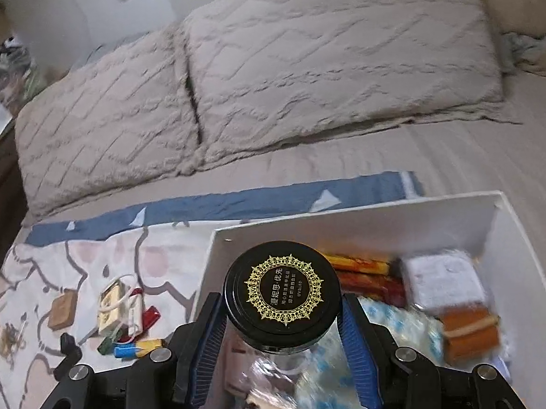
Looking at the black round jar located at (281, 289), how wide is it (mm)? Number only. 47
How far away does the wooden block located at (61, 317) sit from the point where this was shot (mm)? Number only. 377
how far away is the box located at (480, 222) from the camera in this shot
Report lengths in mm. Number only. 219
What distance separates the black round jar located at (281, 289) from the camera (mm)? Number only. 112
